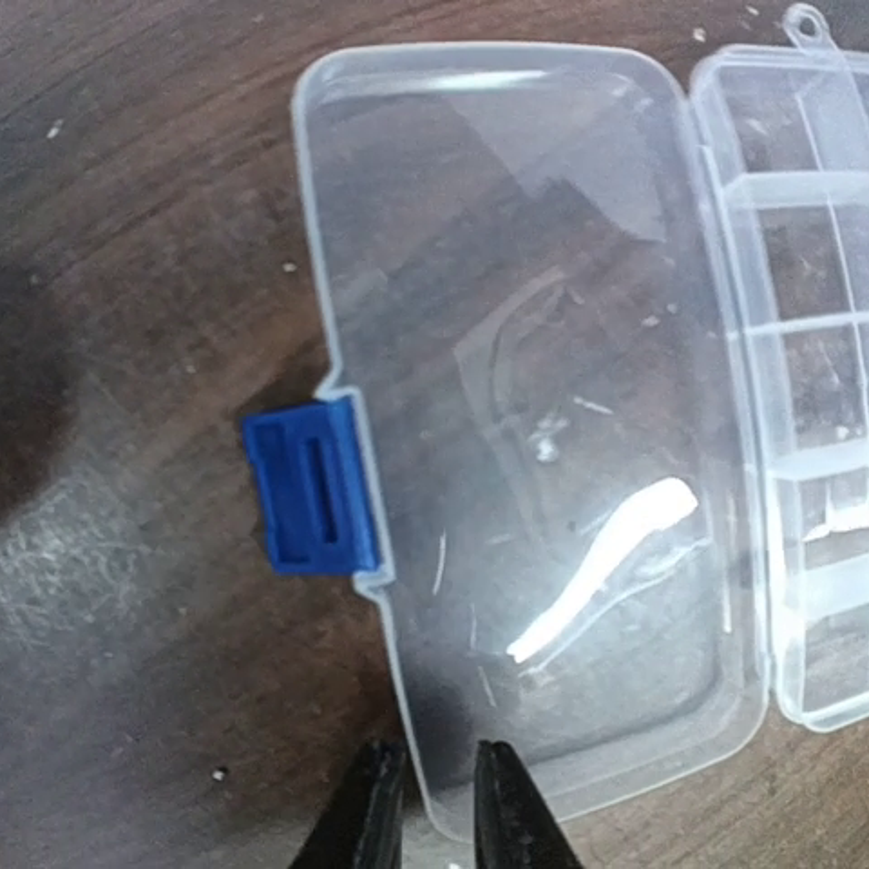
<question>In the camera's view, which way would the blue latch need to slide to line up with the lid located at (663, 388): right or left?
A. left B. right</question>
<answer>B.</answer>
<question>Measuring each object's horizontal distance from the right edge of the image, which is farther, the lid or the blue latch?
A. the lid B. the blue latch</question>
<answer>B.</answer>
